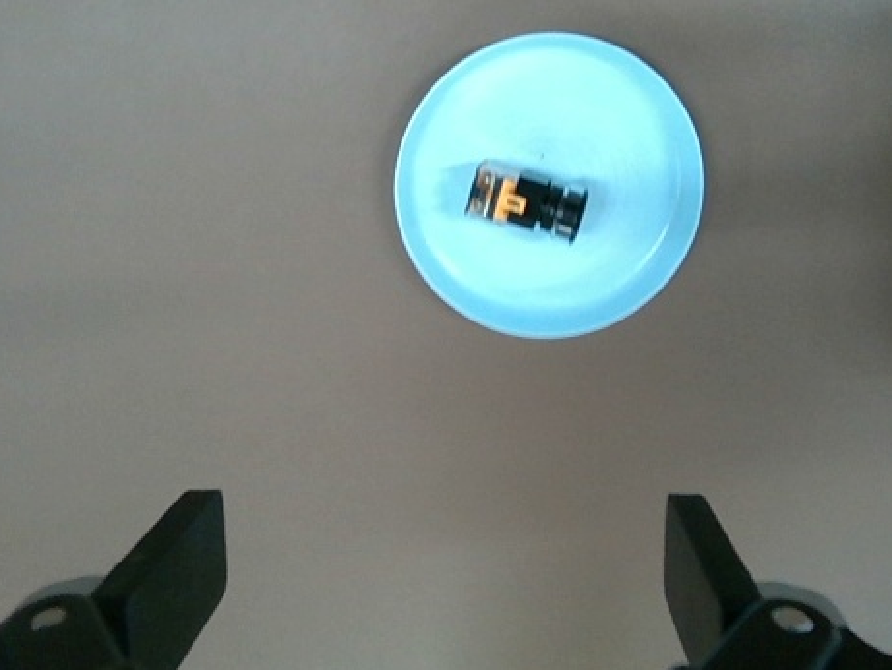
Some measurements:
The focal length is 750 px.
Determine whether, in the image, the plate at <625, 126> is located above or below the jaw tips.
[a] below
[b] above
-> b
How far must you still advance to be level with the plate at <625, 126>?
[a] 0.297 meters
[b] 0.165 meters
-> a
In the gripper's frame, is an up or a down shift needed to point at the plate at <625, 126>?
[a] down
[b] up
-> b
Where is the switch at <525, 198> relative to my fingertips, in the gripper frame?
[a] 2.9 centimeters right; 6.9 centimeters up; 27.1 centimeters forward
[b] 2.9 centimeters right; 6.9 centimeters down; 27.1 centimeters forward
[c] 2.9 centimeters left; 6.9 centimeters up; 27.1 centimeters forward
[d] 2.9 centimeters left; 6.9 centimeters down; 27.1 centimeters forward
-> a
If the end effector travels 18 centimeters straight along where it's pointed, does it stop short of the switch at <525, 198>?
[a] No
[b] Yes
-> b
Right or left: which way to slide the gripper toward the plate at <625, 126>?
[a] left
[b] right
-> b
